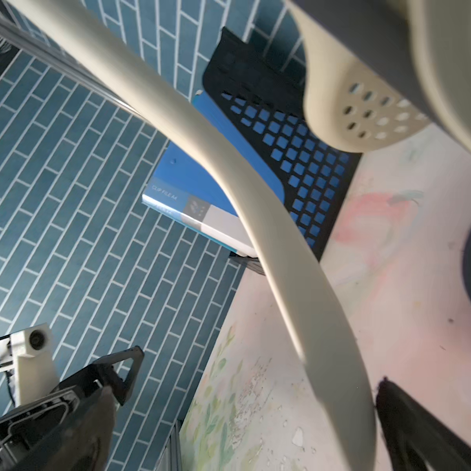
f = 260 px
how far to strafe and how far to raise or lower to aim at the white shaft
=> I'd say 2.2 cm to the right and 3.4 cm up.
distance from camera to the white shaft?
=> I'd estimate 7.9 cm.
